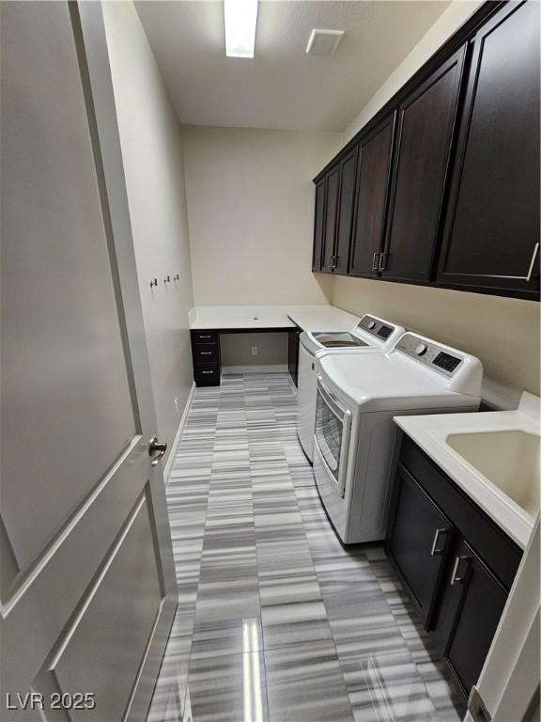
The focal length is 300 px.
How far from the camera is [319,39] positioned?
196cm

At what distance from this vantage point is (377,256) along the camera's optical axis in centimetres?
198

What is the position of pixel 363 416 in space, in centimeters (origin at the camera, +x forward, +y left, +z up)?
(139, -42, -26)

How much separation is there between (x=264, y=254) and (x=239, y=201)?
0.67 m

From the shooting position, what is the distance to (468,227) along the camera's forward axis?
122cm

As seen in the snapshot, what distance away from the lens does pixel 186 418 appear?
3.03 m

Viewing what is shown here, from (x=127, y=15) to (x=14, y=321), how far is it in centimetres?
223

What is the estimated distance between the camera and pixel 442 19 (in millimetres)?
1809

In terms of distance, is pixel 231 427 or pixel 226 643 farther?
pixel 231 427

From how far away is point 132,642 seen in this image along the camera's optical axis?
936 millimetres

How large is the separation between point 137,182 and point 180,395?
5.84 ft

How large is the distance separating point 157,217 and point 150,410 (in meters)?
1.78

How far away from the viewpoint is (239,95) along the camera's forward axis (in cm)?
269

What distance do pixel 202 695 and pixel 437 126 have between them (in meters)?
2.54

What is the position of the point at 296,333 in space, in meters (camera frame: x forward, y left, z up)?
(3.48, -0.30, 0.32)

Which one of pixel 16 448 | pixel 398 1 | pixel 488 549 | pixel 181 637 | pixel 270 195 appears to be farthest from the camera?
pixel 270 195

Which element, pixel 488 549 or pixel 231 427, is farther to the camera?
pixel 231 427

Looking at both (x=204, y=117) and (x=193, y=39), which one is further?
(x=204, y=117)

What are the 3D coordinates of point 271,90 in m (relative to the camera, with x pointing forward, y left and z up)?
(2.61, -0.01, 2.33)

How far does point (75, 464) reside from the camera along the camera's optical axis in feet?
2.09

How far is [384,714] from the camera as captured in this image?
3.55ft

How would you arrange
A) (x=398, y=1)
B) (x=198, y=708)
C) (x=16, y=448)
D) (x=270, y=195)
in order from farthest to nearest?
(x=270, y=195), (x=398, y=1), (x=198, y=708), (x=16, y=448)

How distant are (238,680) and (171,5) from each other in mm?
3382
